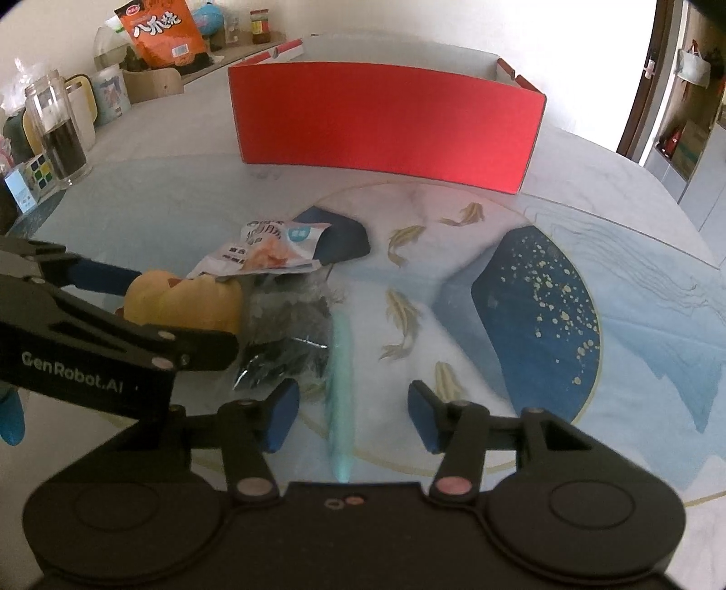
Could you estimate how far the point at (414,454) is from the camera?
0.151 m
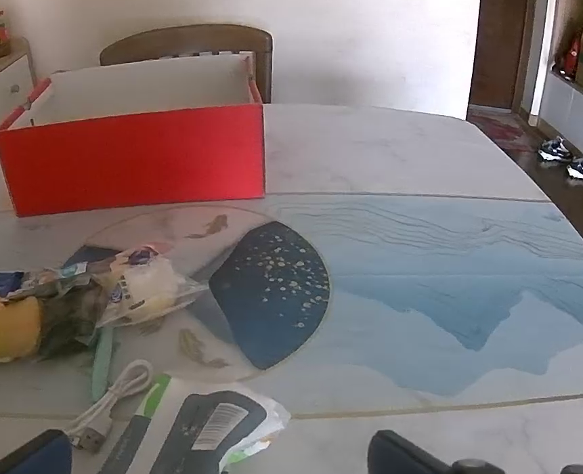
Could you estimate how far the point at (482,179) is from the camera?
0.612 m
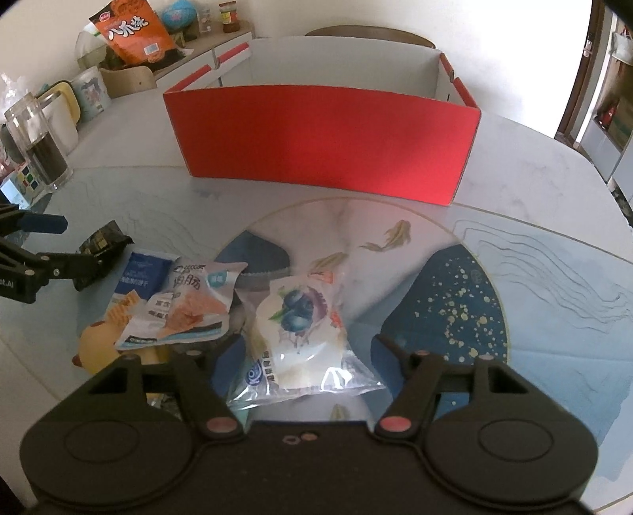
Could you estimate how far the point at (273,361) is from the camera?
0.137 m
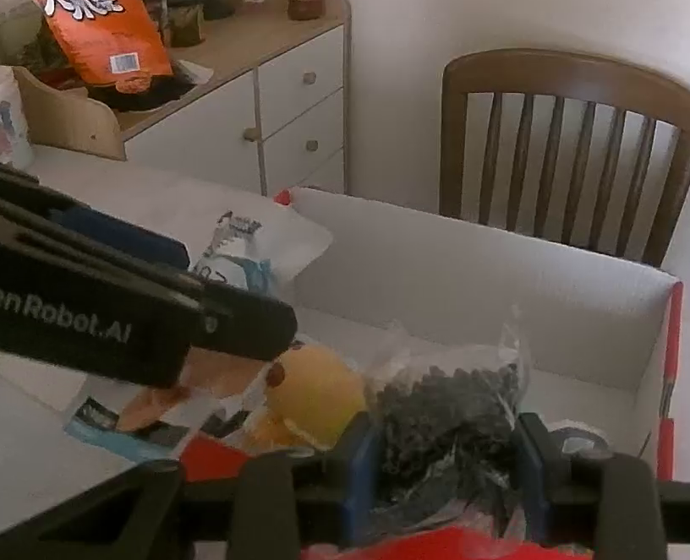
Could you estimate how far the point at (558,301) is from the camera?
0.402 m
